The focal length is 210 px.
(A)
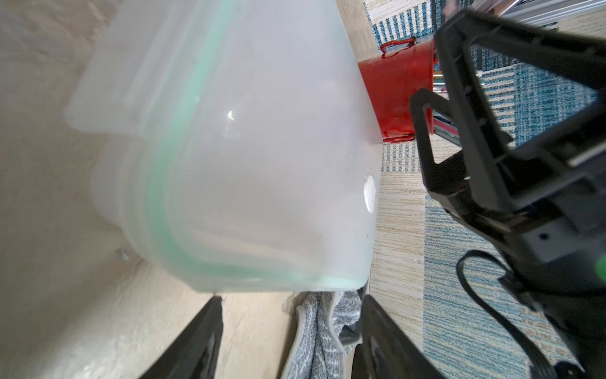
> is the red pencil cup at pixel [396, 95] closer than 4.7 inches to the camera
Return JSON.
{"answer": false}
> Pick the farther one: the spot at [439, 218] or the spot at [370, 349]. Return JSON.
{"answer": "spot at [439, 218]"}
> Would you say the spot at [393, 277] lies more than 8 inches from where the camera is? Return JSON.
{"answer": true}
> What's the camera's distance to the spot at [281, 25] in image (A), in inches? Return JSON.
{"answer_in": 3.0}
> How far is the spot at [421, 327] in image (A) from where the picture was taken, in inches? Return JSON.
{"answer_in": 17.4}
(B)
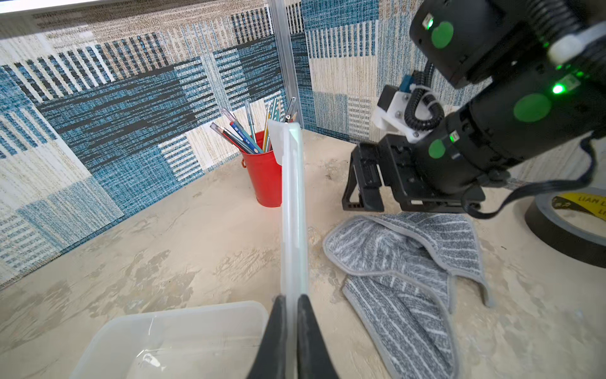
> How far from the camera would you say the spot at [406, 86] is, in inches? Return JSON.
{"answer_in": 9.6}
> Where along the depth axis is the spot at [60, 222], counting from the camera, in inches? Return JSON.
{"answer_in": 17.5}
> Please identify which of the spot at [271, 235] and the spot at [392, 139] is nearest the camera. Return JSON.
{"answer": "spot at [392, 139]"}
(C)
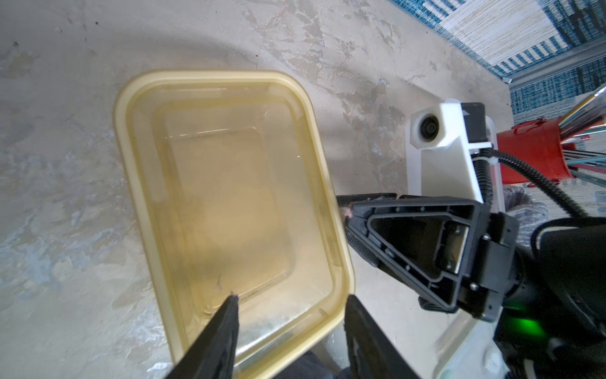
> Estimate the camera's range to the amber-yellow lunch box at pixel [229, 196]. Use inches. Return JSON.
{"answer_in": 7.3}
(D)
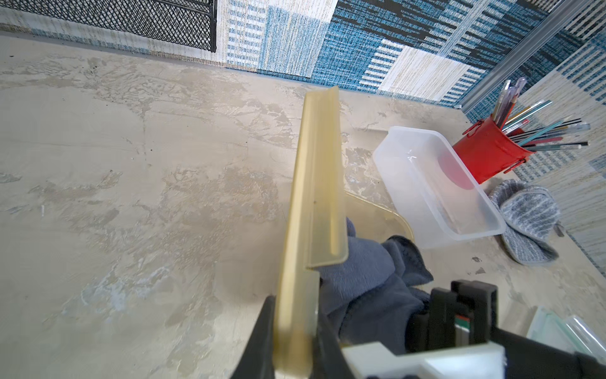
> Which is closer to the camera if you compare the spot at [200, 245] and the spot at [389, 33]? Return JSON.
{"answer": "spot at [200, 245]"}
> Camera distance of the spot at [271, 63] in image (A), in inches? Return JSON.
{"answer_in": 3.0}
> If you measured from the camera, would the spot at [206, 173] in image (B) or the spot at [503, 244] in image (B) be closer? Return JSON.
{"answer": "spot at [503, 244] in image (B)"}
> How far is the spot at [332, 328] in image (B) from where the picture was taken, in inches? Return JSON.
{"answer_in": 9.6}
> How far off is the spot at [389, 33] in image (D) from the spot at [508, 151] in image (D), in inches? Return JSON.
{"answer_in": 12.8}
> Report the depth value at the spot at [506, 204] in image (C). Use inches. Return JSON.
{"answer_in": 17.6}
